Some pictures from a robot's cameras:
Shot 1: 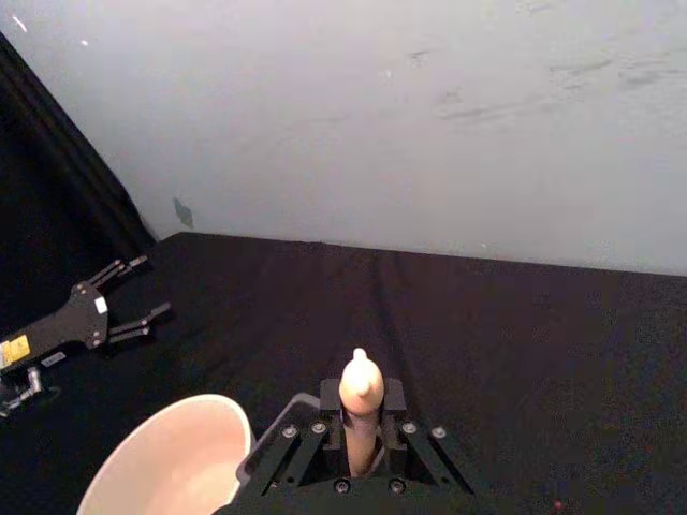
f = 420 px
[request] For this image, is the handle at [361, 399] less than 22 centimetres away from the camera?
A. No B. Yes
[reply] B.
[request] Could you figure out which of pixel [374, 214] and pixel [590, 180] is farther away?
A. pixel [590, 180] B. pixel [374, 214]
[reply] B.
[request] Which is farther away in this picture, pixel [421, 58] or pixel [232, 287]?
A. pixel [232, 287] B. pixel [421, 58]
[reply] A.
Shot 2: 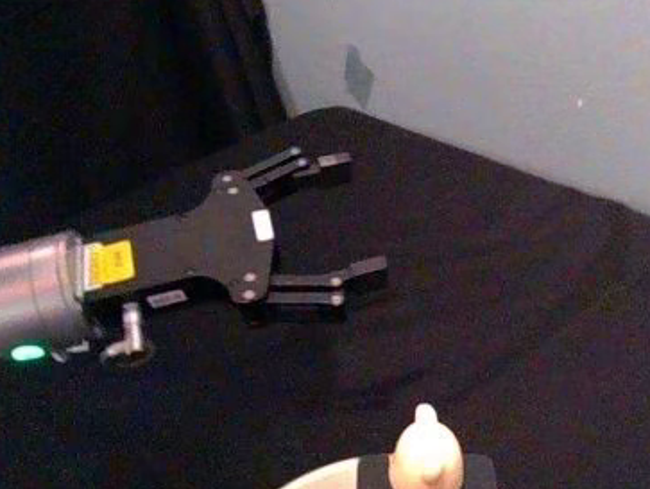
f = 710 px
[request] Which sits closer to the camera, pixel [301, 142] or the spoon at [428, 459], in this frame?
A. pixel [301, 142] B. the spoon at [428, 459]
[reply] B.
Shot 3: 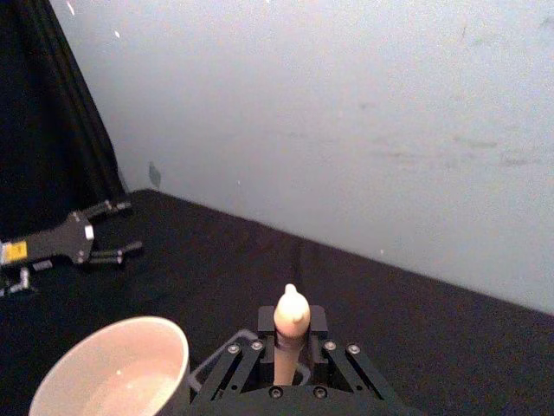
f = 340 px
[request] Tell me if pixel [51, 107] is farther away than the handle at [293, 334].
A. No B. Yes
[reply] B.
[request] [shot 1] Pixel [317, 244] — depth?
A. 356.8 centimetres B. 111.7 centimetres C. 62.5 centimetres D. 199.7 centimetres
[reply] C.
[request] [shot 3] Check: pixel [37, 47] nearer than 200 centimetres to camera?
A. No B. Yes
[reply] B.
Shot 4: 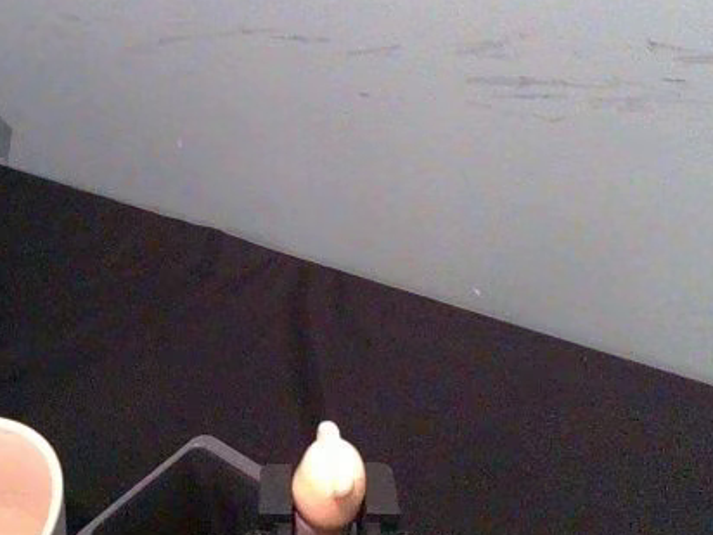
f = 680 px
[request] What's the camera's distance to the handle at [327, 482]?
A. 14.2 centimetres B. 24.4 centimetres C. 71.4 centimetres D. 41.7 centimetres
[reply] A.
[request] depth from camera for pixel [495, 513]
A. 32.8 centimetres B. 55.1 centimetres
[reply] A.
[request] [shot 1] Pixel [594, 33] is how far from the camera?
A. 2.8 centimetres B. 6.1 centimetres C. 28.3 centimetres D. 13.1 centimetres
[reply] C.
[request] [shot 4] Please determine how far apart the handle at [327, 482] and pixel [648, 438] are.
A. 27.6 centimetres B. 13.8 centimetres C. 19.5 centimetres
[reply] A.
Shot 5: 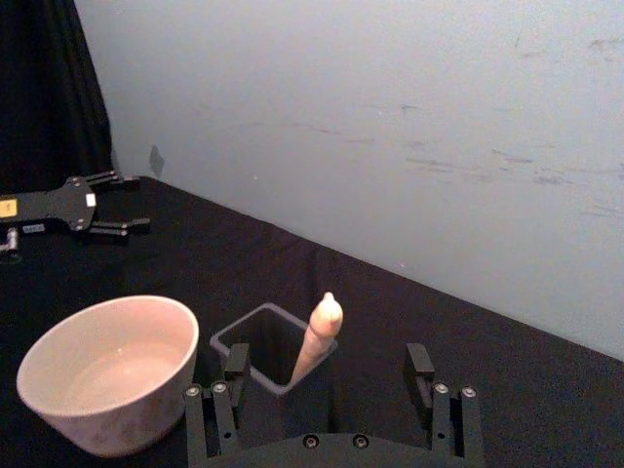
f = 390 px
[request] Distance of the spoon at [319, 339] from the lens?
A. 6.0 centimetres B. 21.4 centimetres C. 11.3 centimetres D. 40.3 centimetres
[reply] B.
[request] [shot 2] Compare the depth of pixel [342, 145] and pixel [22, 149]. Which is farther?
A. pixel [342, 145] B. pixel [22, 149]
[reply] B.
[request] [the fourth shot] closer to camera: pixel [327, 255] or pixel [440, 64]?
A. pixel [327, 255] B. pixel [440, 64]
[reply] B.
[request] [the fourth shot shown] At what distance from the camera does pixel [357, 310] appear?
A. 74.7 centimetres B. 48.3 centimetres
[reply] B.
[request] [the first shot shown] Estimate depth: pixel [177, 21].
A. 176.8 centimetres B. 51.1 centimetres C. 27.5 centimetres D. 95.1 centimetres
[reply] B.
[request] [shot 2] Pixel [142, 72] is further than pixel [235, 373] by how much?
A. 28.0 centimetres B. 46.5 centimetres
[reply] B.
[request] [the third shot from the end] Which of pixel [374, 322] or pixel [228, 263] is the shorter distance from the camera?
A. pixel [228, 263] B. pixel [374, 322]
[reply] B.
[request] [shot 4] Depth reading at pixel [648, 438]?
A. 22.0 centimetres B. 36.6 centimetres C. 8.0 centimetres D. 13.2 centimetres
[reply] B.
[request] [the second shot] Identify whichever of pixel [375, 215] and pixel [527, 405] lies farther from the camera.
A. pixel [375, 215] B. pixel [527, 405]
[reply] A.
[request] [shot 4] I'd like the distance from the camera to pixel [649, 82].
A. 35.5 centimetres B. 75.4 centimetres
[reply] A.
